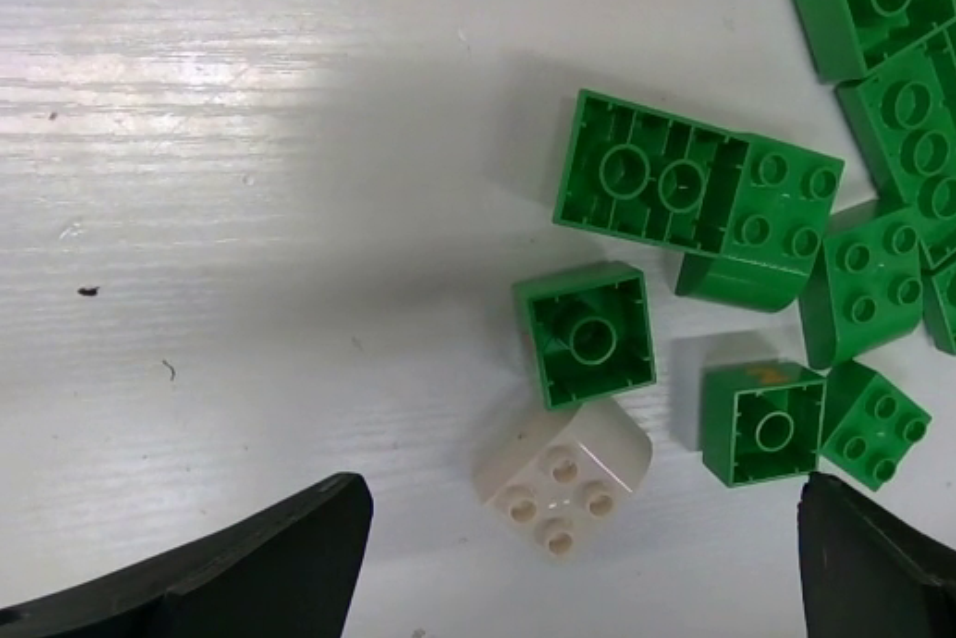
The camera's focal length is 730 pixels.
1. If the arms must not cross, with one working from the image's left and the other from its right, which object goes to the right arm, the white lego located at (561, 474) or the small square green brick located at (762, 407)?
The small square green brick
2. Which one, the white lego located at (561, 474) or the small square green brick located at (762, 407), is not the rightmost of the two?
The white lego
